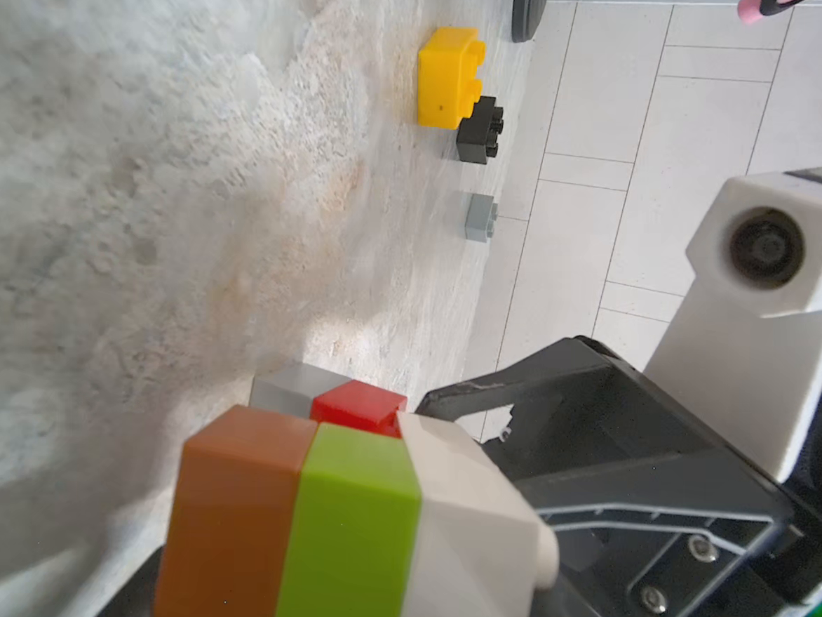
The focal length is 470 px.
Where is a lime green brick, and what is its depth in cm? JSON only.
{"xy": [357, 505], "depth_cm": 6.6}
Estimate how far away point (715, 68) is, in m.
0.625
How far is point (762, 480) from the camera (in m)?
0.137
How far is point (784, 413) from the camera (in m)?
0.142
